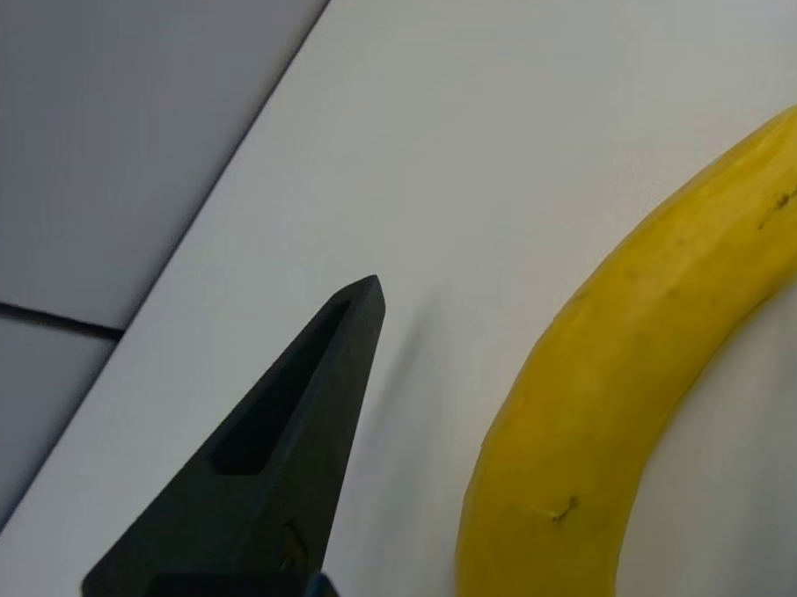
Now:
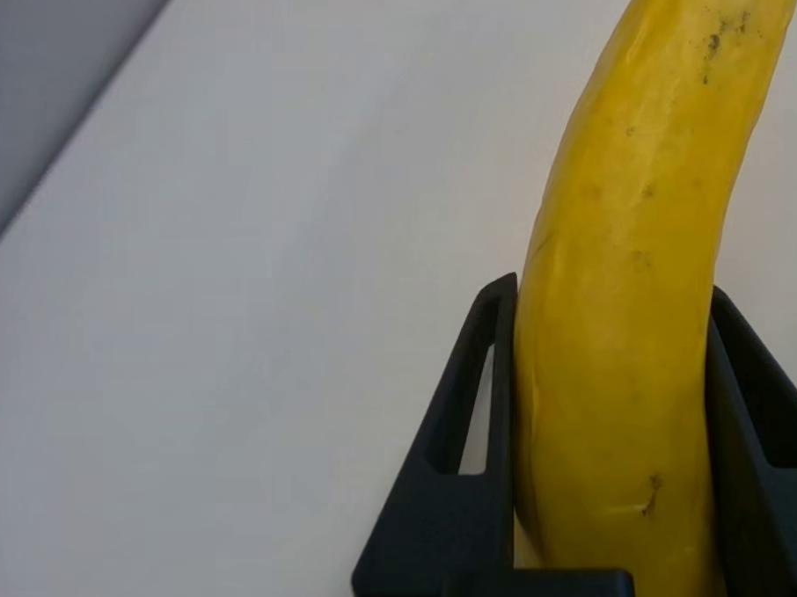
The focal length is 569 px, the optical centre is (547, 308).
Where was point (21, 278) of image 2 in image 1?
[159, 301]
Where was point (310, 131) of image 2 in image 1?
[398, 167]
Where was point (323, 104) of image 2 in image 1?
[409, 142]
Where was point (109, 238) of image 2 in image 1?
[228, 266]
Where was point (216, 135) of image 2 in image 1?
[317, 172]
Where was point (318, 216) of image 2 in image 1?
[407, 245]
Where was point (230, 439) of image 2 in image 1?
hidden
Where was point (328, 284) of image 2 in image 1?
[417, 306]
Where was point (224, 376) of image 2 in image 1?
hidden
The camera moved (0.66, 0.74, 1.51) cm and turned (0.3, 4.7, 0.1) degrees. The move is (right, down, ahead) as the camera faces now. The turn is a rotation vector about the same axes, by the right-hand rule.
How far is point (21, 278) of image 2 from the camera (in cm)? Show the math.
In image 1: (159, 301)
Lens distortion: small
Corrected for the turn = (159, 301) rotated by (-0.3, -4.7, -0.1) degrees = (86, 304)
Disparity in x = 86 - 21 = 65 px
Pixels from centre = 86 - 547 = -461 px
Depth = (focal length × move right - pixels from centre × move ahead) / disparity = (569 × 0.66 - (-461) × 1.51) / 65 = (375.54 - (-696.11)) / 65 = 1071.65 / 65 = 16.5 cm
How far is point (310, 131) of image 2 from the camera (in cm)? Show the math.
In image 1: (398, 167)
Lens distortion: small
Corrected for the turn = (398, 167) rotated by (-0.3, -4.7, -0.1) degrees = (347, 167)
Disparity in x = 347 - 310 = 37 px
Pixels from centre = 347 - 547 = -200 px
Depth = (focal length × move right - pixels from centre × move ahead) / disparity = (569 × 0.66 - (-200) × 1.51) / 37 = (375.54 - (-302)) / 37 = 677.54 / 37 = 18.3 cm
